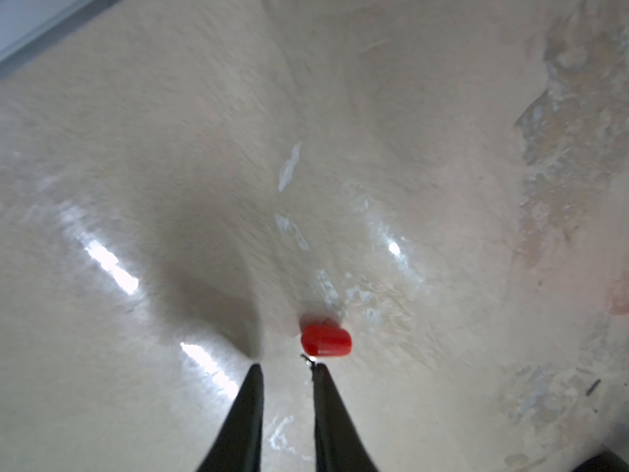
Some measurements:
The camera sees the surface at (166, 124) at a depth of 7 cm.
The surface at (23, 310) has a depth from the camera of 7 cm.
The camera is separated from the surface at (308, 306) by 10 cm.
